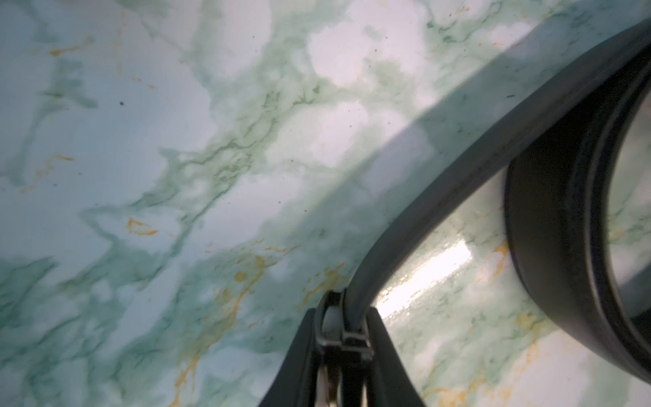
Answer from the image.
**Question:** Along the viewing direction, how far away is the surface at <516, 212> in centimetres?
**Answer:** 10

**Question:** Taking 22 centimeters as the threshold, is the surface at <129, 67> beyond it from the camera? Reply YES or NO.
**Answer:** NO

**Question:** For this image, determine the depth of the surface at <75, 85>. (in centimetres)
**Answer:** 9

**Question:** Please report the distance between the lens and the surface at <322, 273>. (in centimetres)
**Answer:** 10

**Question:** What is the distance between the camera and the surface at <147, 148> in centimetres?
**Answer:** 9

**Question:** What depth would a depth sensor at the camera report for the surface at <143, 365> in centimetres?
**Answer:** 10

**Question:** What's the spatial distance between the surface at <322, 273> and the surface at <485, 296> in centimetres?
**Answer:** 8

**Question:** For the log: distance between the surface at <147, 148> and the surface at <516, 212> in centimetres?
**Answer:** 16

